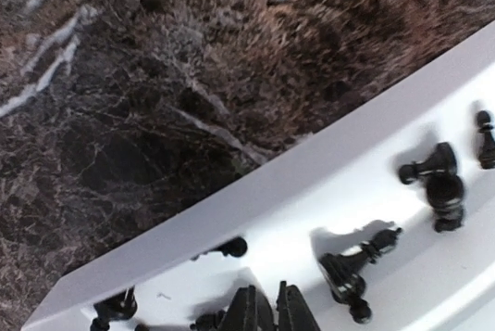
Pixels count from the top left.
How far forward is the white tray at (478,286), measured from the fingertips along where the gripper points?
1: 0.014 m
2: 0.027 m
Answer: 2
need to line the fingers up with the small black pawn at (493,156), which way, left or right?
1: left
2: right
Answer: 2
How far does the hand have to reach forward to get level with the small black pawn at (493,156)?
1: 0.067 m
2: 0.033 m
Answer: 2
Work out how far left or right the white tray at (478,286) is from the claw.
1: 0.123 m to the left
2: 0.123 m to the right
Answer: 2
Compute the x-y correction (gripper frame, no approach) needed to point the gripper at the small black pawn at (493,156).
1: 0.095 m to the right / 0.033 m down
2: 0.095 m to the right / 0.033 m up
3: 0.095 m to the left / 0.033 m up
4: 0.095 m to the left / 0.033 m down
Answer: 2
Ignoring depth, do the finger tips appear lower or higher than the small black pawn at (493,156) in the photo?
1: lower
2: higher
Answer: 1
